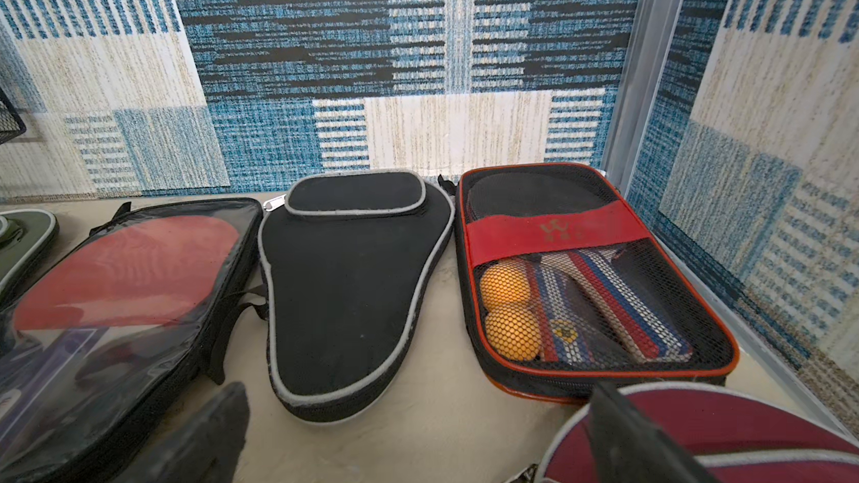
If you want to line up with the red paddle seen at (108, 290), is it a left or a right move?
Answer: left
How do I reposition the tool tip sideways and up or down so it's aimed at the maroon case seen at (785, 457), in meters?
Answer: right: 0.166 meters, down: 0.076 meters
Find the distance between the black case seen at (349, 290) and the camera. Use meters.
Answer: around 0.273 meters
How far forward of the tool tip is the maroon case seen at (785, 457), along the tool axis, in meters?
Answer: around 0.033 meters
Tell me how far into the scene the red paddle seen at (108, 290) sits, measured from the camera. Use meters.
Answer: around 0.291 meters
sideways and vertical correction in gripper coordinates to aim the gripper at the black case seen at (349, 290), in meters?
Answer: left: 0.057 meters, down: 0.086 meters
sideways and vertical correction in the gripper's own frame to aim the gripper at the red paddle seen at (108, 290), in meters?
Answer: left: 0.264 meters, down: 0.097 meters
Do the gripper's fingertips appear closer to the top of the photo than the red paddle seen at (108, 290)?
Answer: no
